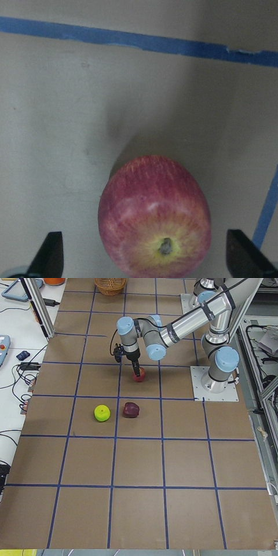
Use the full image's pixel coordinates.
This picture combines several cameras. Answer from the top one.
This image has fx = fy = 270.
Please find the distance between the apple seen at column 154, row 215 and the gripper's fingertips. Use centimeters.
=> Around 1.7cm to the apple seen at column 154, row 215.
